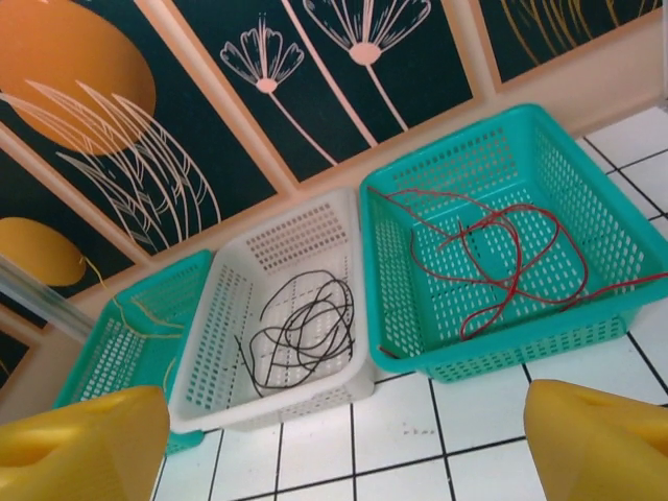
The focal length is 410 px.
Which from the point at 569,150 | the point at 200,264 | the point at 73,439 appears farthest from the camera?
the point at 200,264

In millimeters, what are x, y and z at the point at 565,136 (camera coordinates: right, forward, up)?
(265, 468, 136)

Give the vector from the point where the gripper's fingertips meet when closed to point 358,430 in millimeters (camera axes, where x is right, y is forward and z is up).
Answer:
(26, 372, -164)

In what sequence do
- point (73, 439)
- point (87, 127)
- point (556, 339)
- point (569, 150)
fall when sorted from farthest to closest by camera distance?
point (87, 127) → point (569, 150) → point (556, 339) → point (73, 439)

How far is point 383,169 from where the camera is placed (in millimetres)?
614

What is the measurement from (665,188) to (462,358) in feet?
1.169

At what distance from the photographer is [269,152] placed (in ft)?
2.214

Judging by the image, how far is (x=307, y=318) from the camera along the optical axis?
24.73 inches

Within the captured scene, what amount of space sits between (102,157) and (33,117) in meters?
0.107

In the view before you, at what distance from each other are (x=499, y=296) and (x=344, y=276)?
245mm

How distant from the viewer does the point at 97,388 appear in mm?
671

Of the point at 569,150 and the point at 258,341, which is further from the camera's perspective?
the point at 258,341

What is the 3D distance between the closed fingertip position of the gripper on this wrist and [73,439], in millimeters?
52

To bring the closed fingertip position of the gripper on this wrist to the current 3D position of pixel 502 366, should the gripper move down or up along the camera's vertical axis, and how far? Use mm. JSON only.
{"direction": "down", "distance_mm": 80}

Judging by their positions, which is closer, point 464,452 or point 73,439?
point 73,439

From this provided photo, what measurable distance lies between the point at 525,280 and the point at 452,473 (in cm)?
23.2

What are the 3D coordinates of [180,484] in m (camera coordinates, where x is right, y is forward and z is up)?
(-0.203, 0.539, -0.304)

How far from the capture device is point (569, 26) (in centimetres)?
55.0

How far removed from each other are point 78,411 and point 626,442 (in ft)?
0.315

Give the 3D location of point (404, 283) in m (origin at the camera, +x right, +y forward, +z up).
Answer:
(0.091, 0.531, -0.037)

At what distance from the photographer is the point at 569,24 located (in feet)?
1.798

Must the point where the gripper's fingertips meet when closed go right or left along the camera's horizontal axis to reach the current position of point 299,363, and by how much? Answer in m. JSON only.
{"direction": "left", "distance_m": 0.050}

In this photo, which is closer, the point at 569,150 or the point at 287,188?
the point at 569,150

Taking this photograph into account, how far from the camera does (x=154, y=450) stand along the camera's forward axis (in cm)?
9.0

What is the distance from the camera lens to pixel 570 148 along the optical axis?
0.449m

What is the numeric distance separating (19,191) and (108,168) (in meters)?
0.180

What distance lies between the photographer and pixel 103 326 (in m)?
0.754
